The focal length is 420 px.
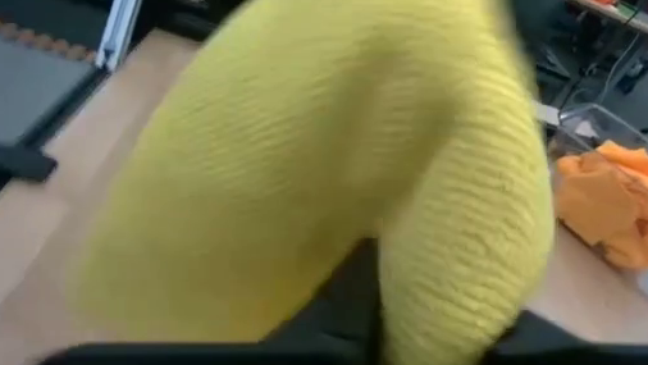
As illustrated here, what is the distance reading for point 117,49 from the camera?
1.468ft

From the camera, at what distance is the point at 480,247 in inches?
2.71

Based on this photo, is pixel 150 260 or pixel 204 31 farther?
pixel 204 31

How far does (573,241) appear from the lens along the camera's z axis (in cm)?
47.2

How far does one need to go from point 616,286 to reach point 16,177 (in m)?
0.576

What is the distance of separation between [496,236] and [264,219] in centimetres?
5.3

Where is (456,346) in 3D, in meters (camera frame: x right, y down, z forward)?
(0.022, 0.027, 0.067)

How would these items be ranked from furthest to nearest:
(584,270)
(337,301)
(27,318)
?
(584,270) > (27,318) > (337,301)

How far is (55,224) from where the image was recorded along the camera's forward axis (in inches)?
11.92

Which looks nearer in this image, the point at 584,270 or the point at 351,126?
the point at 351,126

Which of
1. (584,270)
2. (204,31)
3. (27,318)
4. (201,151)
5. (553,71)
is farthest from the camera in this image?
(553,71)

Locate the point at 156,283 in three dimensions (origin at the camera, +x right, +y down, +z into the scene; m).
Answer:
(-0.044, 0.027, 0.114)

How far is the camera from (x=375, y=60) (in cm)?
8.0

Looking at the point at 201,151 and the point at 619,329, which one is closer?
the point at 201,151

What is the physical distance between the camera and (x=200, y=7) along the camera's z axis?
1.831ft

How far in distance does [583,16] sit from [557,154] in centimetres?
366.5

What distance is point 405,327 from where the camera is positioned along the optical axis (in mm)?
72

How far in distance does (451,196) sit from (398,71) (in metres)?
0.026

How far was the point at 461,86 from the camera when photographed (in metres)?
0.072

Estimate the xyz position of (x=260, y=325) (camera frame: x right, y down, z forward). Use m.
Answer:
(-0.017, 0.039, 0.114)

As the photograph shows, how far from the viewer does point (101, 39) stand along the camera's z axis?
47.5cm

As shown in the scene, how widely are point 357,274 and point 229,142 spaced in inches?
1.61
